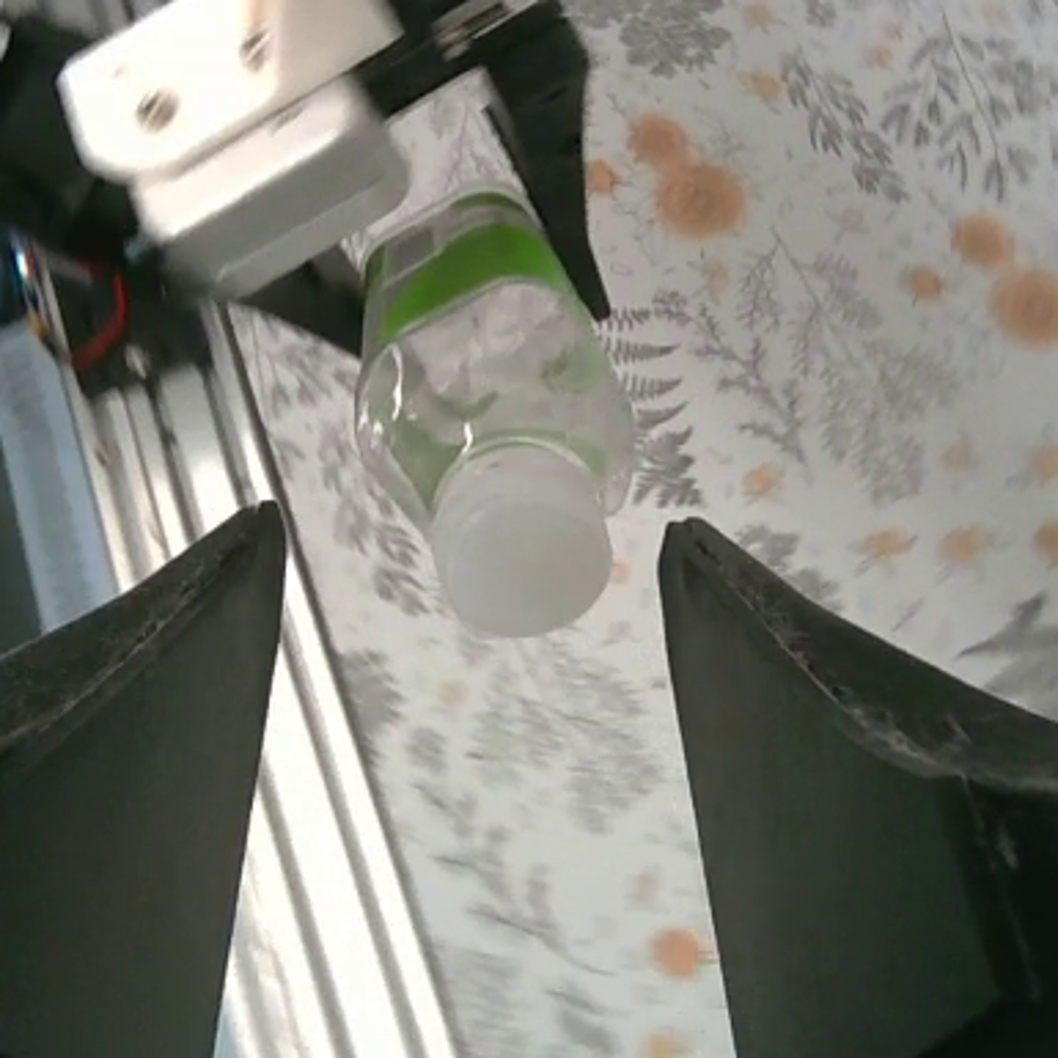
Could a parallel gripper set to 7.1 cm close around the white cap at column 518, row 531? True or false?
True.
